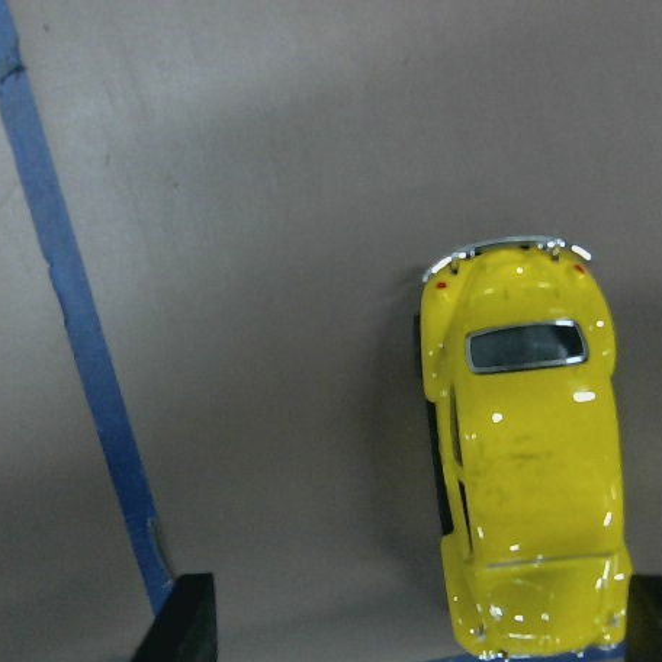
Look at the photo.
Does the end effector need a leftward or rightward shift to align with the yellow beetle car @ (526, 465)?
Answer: right
